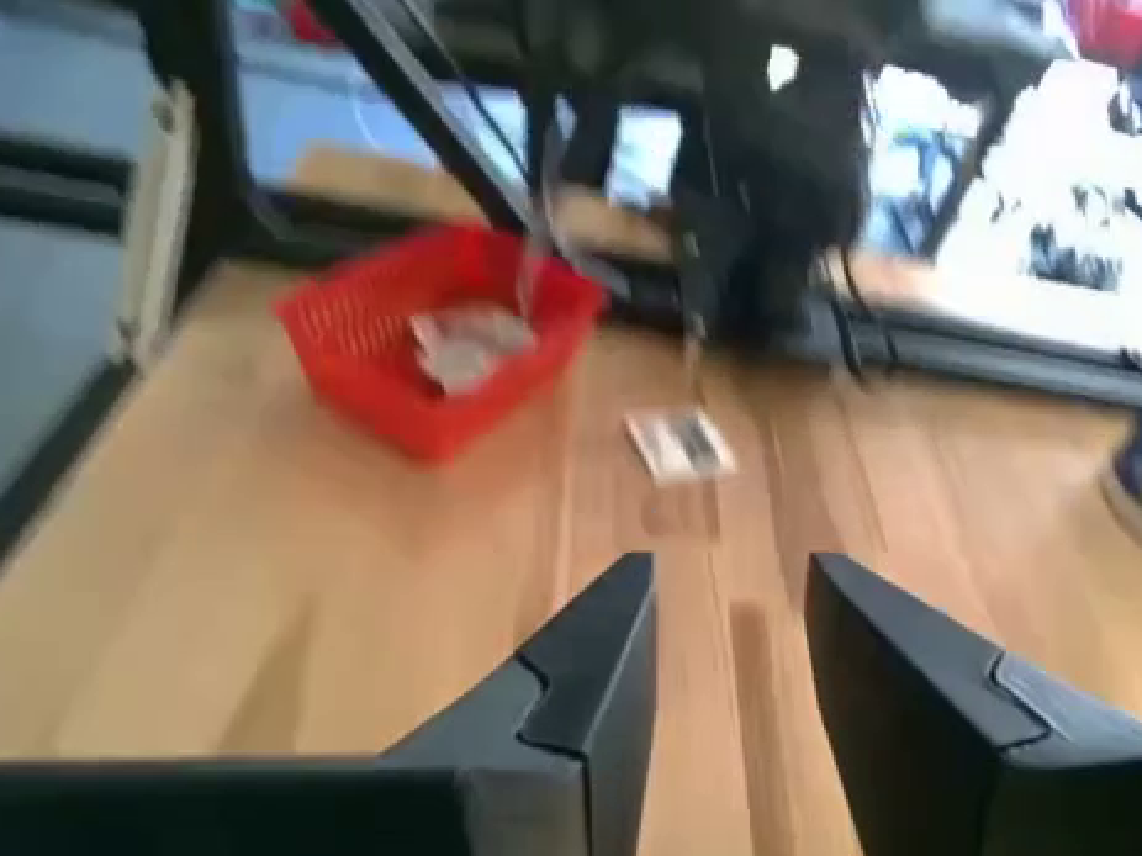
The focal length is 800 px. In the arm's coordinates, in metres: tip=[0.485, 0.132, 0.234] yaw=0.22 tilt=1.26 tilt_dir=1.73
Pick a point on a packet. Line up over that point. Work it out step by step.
Packet: pixel (681, 442)
Going straight down, the gripper lands: below the image
Error right in the image: about 0.038 m
Error up in the image: about 0.305 m
Image right, in the arm's axes = (cos(yaw), sin(yaw)) = (cos(0.22), sin(0.22)) = (0.976, 0.218)
Image up, in the arm's axes = (-sin(yaw), cos(yaw)) = (-0.218, 0.976)
Move = error right * image right + error up * image up = 0.038 * (0.976, 0.218) + 0.305 * (-0.218, 0.976) = (-0.029, 0.306) m
New position = tip + move = (0.485, 0.132) + (-0.029, 0.306) = (0.456, 0.438) m
Distance to move = sqrt((-0.029)^2 + 0.306^2) = 0.307 m
Lined up before moving (within 0.02 m)? 0.307 >= 0.02, so no
